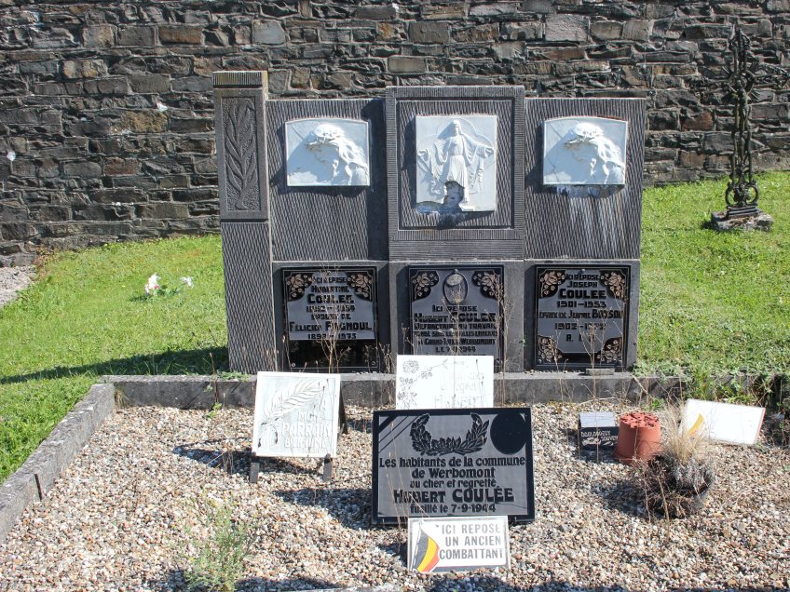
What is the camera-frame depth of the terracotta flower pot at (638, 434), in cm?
483.6
